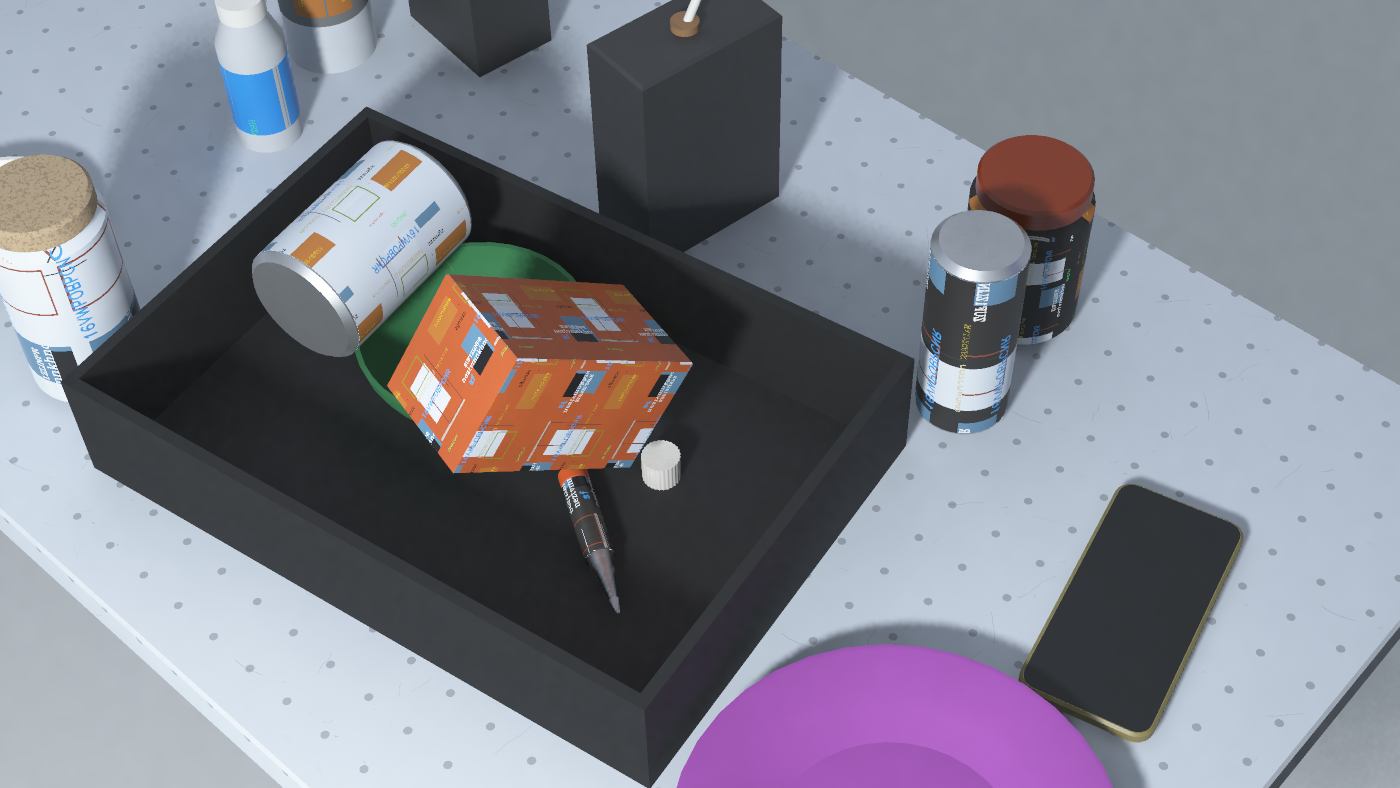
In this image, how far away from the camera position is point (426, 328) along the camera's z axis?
1012mm

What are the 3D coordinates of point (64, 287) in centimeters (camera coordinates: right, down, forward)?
(-34.5, -5.8, 110.3)

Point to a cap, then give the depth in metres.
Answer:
[661,465], 1.119 metres

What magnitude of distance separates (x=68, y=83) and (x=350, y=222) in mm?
371

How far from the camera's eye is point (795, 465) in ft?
3.738

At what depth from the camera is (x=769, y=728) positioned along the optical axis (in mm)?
1018

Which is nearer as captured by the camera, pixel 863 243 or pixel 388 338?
pixel 388 338

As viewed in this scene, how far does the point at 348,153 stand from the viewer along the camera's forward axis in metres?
1.224

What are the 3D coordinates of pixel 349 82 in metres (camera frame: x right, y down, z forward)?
(-0.235, -0.209, 1.359)

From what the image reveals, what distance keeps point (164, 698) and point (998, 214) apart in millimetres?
1325

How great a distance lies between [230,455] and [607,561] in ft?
0.767

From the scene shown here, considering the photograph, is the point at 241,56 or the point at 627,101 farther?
the point at 241,56

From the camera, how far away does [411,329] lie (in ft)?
3.901

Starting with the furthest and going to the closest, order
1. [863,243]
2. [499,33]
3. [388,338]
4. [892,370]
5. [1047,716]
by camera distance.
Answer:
[499,33] → [863,243] → [388,338] → [892,370] → [1047,716]

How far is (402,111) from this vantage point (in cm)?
133.9

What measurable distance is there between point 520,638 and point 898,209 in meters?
0.429

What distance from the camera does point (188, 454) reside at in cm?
106.0

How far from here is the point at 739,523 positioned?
1114 millimetres
